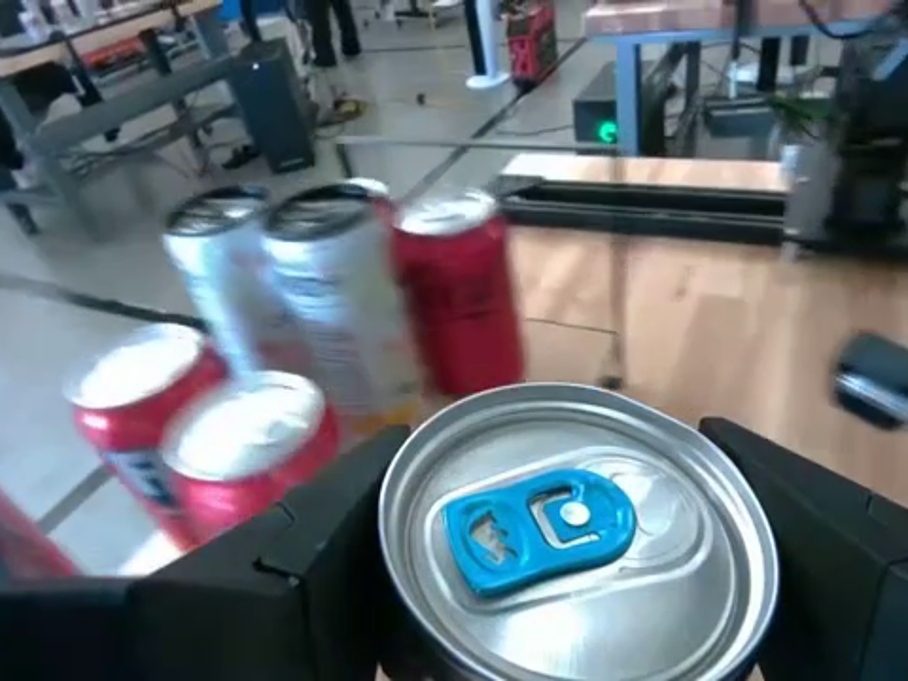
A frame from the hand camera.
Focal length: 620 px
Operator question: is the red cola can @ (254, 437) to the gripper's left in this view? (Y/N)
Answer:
Y
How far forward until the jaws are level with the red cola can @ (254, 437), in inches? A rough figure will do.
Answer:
4 inches forward.
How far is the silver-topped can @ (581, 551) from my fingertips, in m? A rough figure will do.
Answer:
Estimated at 0.03 metres.
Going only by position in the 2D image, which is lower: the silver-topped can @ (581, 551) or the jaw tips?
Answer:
In the 2D image, the silver-topped can @ (581, 551) appears lower than the jaw tips.
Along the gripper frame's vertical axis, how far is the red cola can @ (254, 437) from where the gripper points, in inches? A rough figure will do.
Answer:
Move the gripper 2 inches down.
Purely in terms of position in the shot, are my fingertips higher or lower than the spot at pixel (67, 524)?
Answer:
The fingertips are higher in the shot.
